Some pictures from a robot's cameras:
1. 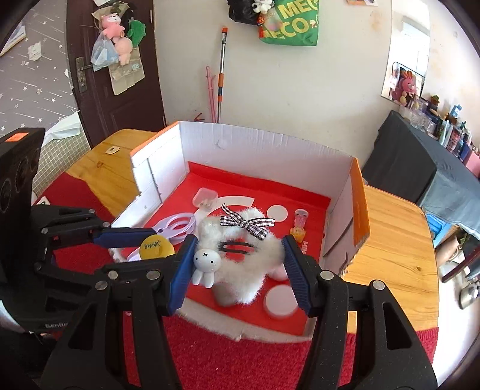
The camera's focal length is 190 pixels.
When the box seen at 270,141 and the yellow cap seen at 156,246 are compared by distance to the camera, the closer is the yellow cap.
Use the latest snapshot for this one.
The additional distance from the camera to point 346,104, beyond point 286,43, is 18 cm.
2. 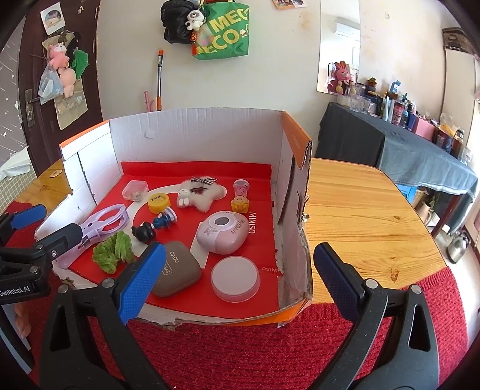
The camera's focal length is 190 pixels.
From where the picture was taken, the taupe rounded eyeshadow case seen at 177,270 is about 13 cm away.
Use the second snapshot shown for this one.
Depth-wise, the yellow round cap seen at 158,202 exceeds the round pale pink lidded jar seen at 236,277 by 8 cm.
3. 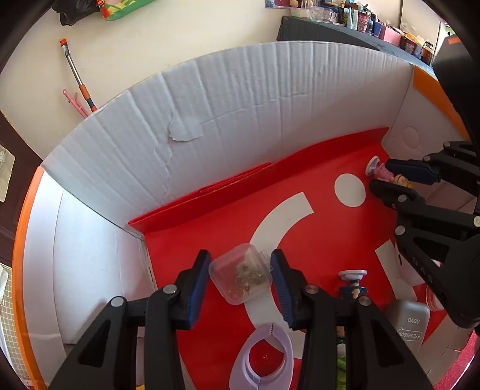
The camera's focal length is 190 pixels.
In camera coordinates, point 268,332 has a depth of 9 cm.
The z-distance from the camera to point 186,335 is 11 cm.
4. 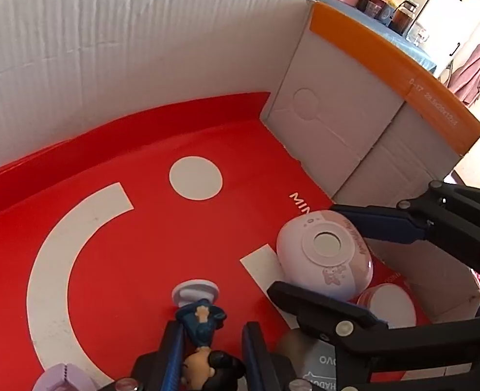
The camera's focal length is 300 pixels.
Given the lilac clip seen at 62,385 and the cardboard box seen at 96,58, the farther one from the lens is the cardboard box.
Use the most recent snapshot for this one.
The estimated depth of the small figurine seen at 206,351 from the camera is 10 cm.
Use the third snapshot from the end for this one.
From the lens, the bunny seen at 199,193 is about 23 cm away.
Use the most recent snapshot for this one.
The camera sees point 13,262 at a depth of 11 cm.
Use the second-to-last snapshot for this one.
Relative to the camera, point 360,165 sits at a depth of 15 cm.
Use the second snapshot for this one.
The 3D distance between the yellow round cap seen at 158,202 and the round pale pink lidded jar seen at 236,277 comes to 14 cm.
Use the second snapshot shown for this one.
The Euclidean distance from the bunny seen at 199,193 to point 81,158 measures 18 cm.
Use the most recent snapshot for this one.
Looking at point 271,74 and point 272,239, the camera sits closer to point 272,239.
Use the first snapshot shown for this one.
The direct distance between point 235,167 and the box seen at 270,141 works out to 8 cm.
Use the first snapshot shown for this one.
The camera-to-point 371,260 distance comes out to 22 cm.
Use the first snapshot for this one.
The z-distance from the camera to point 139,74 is 111 cm.
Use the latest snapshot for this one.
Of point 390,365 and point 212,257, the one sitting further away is point 212,257.
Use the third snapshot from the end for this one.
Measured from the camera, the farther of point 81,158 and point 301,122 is point 301,122.
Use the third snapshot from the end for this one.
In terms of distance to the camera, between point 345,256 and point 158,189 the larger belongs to point 158,189.
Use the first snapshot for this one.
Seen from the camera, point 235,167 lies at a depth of 30 cm.
